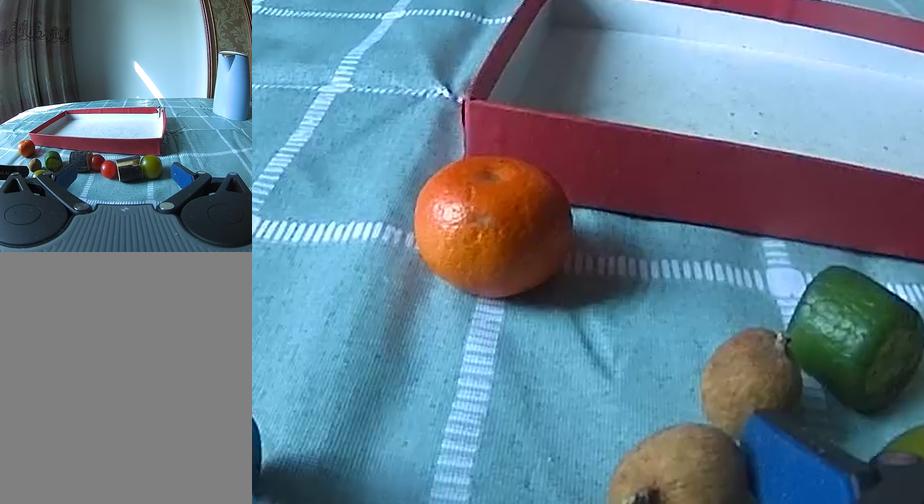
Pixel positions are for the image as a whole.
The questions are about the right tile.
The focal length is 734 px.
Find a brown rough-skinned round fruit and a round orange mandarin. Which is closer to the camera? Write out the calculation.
Brown rough-skinned round fruit: at (676, 491), depth ≈ 13.2 cm
Round orange mandarin: at (492, 240), depth ≈ 19.5 cm
Comparison: 13.2 < 19.5
Answer: brown rough-skinned round fruit
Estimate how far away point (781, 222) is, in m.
0.231
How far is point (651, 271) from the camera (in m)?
0.223
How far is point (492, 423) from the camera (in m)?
0.172
